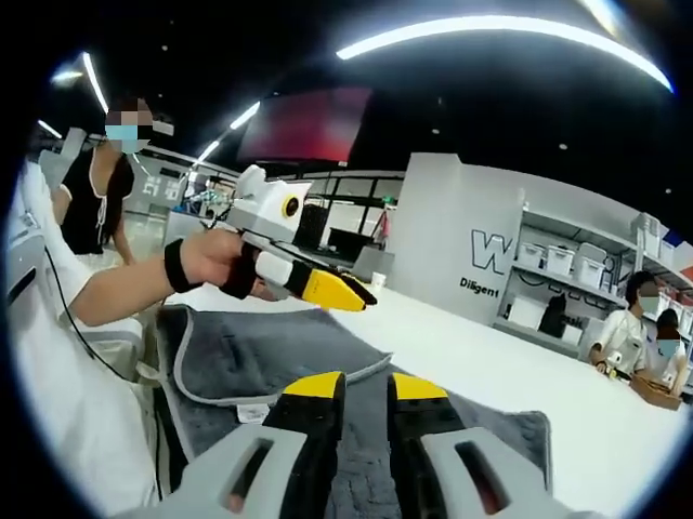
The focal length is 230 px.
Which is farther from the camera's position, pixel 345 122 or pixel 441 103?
pixel 441 103

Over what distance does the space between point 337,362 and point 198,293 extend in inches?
12.30

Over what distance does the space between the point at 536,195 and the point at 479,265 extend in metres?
1.229

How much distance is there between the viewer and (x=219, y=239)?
0.210 m

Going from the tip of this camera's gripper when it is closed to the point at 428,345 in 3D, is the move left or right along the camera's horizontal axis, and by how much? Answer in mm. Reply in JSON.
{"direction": "right", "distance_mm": 157}

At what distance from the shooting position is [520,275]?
217.1cm

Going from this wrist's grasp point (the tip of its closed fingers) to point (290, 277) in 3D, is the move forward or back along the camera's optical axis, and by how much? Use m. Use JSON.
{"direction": "forward", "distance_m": 0.057}

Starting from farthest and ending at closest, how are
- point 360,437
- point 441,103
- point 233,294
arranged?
point 441,103 > point 233,294 > point 360,437

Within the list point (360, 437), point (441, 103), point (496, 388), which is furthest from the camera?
point (441, 103)

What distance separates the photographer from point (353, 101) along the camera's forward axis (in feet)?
2.147

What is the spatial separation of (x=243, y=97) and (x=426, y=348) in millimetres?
3890

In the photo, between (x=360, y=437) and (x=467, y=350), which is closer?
(x=360, y=437)

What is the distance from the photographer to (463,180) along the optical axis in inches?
104.53

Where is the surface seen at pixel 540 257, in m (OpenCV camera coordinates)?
(1.787, -0.125, 1.720)

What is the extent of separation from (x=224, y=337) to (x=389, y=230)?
9.927 ft

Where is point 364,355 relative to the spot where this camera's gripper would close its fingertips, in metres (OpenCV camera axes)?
(-0.002, 0.083, 0.228)

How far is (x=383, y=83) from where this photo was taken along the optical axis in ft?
6.034

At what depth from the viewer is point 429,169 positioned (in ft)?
9.496

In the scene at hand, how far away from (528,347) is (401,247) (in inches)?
95.08

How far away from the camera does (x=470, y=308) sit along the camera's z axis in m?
2.521

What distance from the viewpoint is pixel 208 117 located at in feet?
9.514

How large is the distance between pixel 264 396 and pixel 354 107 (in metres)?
0.843

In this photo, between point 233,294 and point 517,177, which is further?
point 517,177

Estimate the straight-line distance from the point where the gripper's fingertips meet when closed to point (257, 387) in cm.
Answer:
13.5

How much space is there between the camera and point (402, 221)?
3.074 m

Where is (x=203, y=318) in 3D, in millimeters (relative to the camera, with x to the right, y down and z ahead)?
(-229, 71, 275)

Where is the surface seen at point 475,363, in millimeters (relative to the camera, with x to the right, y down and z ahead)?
(274, 219, 453)
